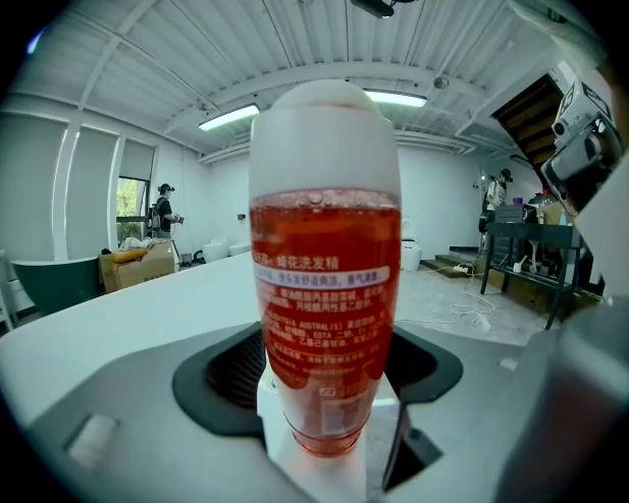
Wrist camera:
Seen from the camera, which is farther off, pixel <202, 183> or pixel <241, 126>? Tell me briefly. That would be pixel <202, 183>.
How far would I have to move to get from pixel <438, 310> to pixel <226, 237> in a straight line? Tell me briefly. About 4.09 metres, straight-line.
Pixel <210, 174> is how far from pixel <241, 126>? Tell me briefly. 1.56 metres
